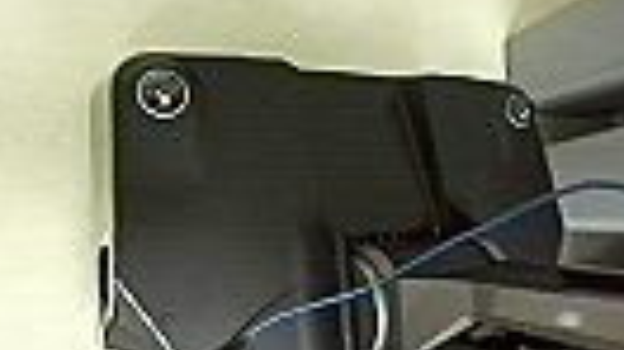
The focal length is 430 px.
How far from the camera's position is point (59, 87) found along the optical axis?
69.0 centimetres

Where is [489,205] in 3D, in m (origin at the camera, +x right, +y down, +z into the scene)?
(0.256, 0.045, 0.617)

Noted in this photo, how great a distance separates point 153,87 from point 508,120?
524 mm

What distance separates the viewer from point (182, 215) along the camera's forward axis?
1.494 ft

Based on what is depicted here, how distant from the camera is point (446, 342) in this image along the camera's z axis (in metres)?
0.371

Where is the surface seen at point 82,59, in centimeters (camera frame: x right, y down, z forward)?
(-37.6, -19.1, 70.8)

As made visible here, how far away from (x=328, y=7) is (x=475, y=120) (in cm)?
44.2

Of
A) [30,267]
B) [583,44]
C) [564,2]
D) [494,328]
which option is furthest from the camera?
[564,2]

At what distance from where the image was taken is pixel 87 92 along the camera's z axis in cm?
70.2

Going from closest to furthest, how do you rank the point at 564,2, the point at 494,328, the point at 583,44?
the point at 494,328, the point at 583,44, the point at 564,2

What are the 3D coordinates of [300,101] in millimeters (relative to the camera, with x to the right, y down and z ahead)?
(-14, -91, 530)

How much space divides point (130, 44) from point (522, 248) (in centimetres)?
71.4

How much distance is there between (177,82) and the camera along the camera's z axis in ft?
1.566

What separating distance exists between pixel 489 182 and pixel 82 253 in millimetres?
628

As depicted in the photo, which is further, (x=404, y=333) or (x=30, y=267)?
(x=30, y=267)

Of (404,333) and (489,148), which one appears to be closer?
(404,333)

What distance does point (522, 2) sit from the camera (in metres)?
1.171

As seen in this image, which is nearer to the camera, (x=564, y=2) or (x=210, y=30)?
(x=210, y=30)

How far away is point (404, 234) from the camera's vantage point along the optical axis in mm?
573

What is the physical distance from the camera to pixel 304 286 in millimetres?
467

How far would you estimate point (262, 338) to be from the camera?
44.2cm

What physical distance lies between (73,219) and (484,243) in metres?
0.601

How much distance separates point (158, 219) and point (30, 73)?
0.420 m
